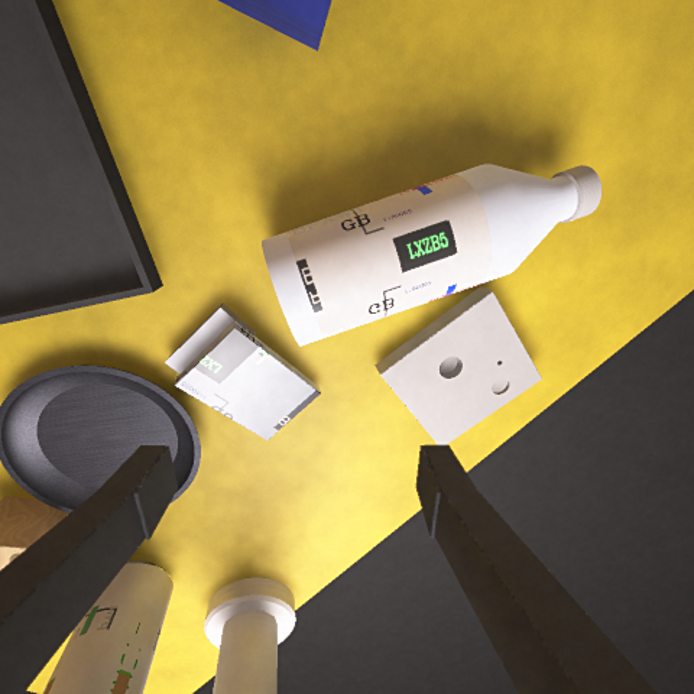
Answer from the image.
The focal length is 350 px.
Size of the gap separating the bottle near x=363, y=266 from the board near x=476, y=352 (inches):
0.8
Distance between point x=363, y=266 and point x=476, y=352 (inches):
5.3
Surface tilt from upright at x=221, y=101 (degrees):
90
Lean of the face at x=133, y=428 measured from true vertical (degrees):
90
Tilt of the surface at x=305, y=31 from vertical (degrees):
1
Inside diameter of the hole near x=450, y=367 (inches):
0.7
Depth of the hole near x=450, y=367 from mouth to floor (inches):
0.3
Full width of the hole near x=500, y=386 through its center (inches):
0.6
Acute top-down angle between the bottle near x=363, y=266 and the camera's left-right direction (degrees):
17
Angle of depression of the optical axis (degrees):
66
